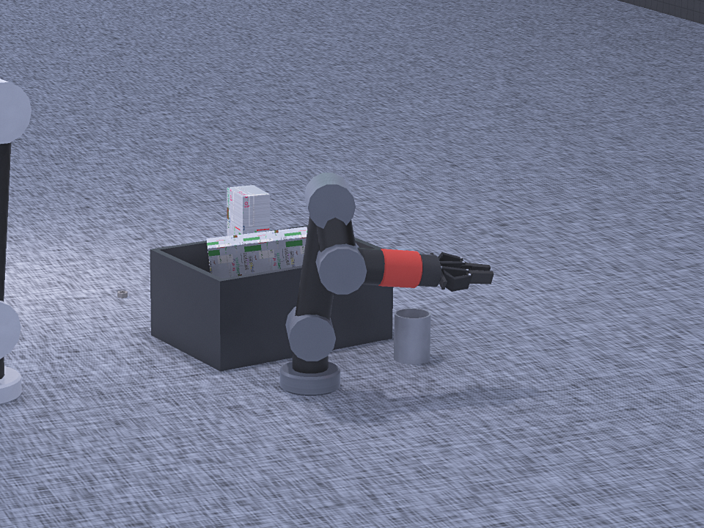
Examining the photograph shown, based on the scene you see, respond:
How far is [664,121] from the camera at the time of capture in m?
6.14

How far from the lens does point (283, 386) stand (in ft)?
12.47

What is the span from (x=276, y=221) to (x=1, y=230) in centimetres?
136.7

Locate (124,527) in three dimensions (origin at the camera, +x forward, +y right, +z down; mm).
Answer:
(3192, -337, 390)

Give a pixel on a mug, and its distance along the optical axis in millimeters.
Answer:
[412, 336], 3946 millimeters

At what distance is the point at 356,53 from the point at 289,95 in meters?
0.77

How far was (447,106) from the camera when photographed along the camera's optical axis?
20.708ft

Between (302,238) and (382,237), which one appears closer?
(302,238)

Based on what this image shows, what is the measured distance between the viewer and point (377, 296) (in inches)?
160.19

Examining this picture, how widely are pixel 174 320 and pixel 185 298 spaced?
0.07m

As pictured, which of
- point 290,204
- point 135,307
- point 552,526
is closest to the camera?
point 552,526

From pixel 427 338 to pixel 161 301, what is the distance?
51.0 centimetres

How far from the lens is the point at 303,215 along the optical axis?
5035 millimetres

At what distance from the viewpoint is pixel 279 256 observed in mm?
4022

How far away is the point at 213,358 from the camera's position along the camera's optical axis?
12.870 feet

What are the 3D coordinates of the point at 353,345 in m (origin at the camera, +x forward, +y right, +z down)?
(4.063, 0.002, 0.153)

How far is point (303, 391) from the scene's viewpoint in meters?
3.78

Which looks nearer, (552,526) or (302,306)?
(552,526)
